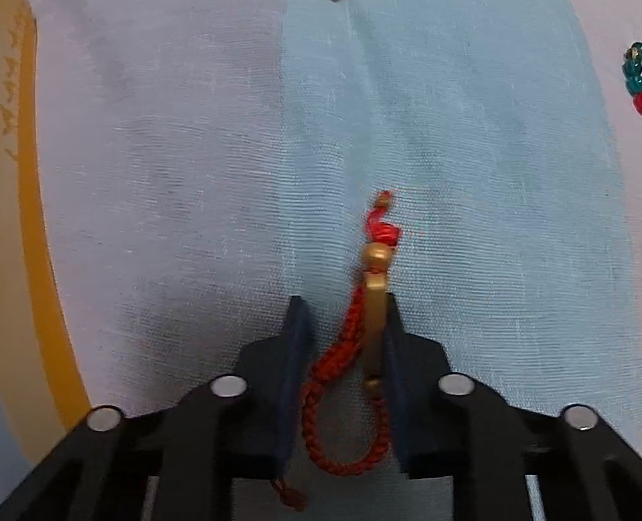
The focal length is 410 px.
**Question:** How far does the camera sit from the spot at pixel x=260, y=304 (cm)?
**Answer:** 13

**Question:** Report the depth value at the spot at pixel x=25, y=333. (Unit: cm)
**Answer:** 10

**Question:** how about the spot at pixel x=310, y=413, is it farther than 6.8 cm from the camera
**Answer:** Yep.

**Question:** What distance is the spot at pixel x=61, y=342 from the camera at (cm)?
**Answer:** 12

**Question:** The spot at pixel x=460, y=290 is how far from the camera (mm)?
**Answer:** 129

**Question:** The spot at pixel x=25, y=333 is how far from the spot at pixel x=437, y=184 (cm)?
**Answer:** 14

